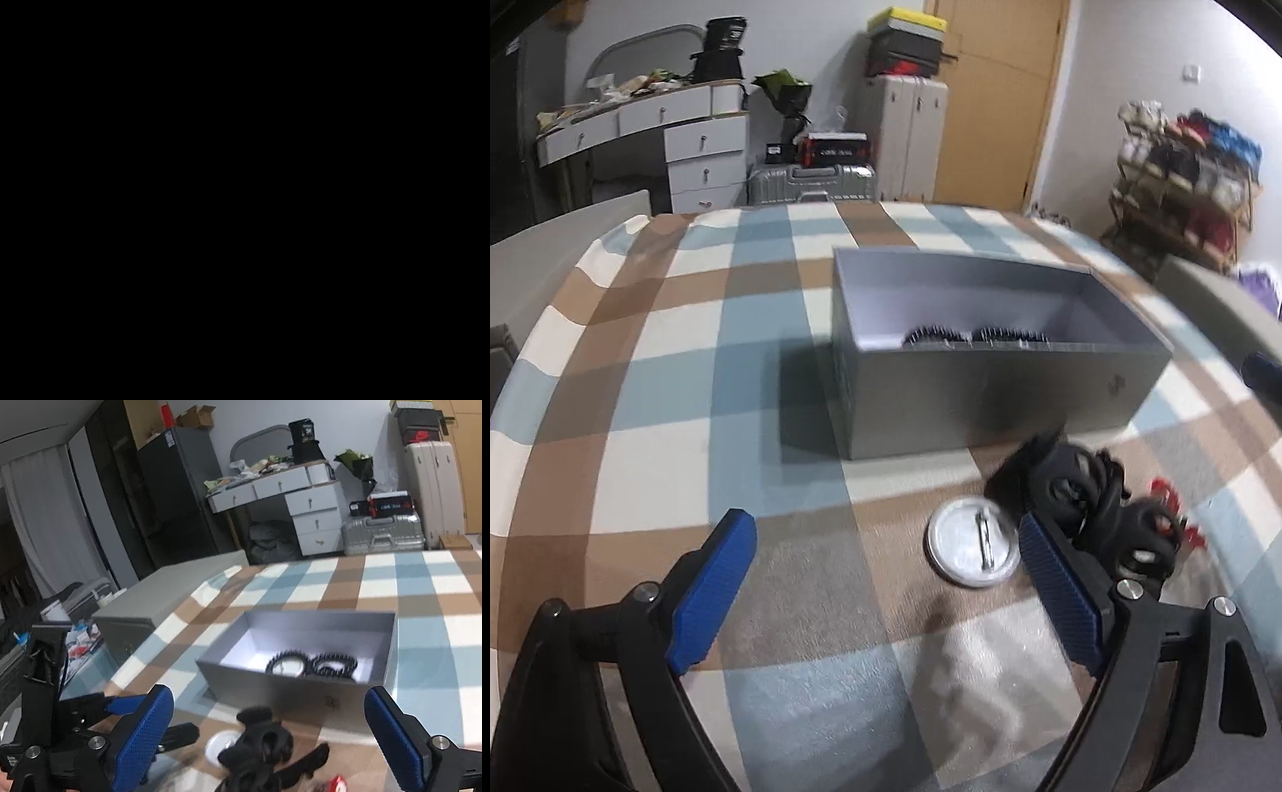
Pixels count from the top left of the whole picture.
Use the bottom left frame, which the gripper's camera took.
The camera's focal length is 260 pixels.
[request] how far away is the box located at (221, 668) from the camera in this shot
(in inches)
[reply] 9.1 in
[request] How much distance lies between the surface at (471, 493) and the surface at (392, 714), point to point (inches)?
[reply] 89.7 in
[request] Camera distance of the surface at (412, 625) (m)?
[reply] 0.268 m
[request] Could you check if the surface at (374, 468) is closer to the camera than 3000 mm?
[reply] yes
